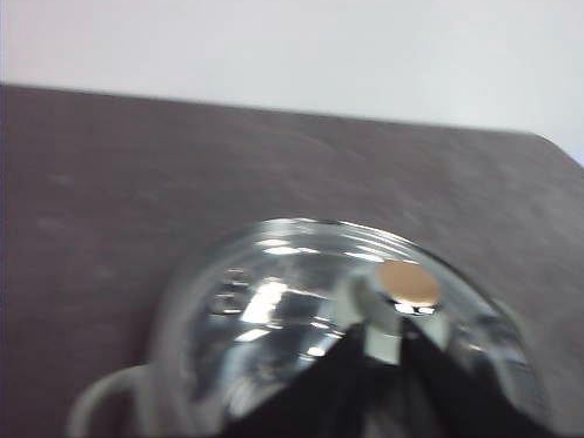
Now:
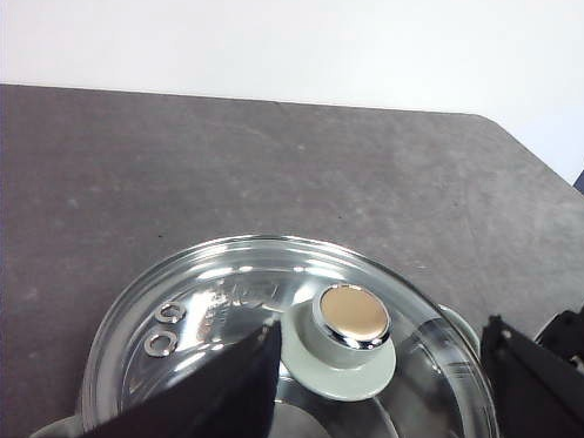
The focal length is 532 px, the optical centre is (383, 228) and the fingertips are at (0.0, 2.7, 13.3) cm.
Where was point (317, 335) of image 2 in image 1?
[374, 301]
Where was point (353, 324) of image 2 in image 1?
[408, 293]
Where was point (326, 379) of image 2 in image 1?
[379, 345]
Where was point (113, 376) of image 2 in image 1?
[182, 330]
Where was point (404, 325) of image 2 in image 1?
[452, 312]
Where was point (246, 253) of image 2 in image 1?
[305, 235]
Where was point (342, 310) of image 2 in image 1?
[398, 280]
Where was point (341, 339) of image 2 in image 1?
[396, 306]
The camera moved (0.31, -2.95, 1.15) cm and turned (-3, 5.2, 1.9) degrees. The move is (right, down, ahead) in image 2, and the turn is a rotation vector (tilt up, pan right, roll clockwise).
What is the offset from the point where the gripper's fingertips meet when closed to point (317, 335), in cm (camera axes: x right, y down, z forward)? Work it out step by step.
In image 1: (374, 301)
Lens distortion: small
With the camera's turn undone = (374, 301) rotated by (3, -5.2, -1.9) degrees = (328, 274)
Shift in y = 274 - 335 = -61 px
Pixels from centre = 274 - 228 = 46 px
Depth = (focal length × move down - pixels from centre × move ahead) / shift = (532 × (-2.95) - 46 × 1.15) / (-61) = (-1569.4 - 52.9) / (-61) = -1622.3 / (-61) = 26.6 cm
Right of the camera = (x - centre x) × depth / focal length = (317 - 383) × 26.6 / 532 = -3.3 cm
Down from the camera = (y - centre y) × depth / focal length = (335 - 228) × 26.6 / 532 = 5.4 cm
Offset = (right, down, depth) - fingertips = (-3.3, 5.4, 26.6) - (0.0, 2.7, 13.3) = (-3.3, 2.7, 13.3) cm
Between the fingers? no
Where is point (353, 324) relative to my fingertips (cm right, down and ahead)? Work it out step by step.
In image 1: (408, 293)
Lens distortion: small
With the camera's turn undone = (408, 293) rotated by (3, -5.2, -1.9) degrees = (361, 265)
Shift in y = 265 - 324 = -59 px
Pixels from centre = 265 - 228 = 37 px
Depth = (focal length × move down - pixels from centre × move ahead) / shift = (532 × (-2.95) - 37 × 1.15) / (-59) = (-1569.4 - 42.55) / (-59) = -1611.95 / (-59) = 27.3 cm
Right of the camera = (x - centre x) × depth / focal length = (353 - 383) × 27.3 / 532 = -1.5 cm
Down from the camera = (y - centre y) × depth / focal length = (324 - 228) × 27.3 / 532 = 4.9 cm
Offset = (right, down, depth) - fingertips = (-1.5, 4.9, 27.3) - (0.0, 2.7, 13.3) = (-1.5, 2.2, 14.0) cm
Between the fingers? no
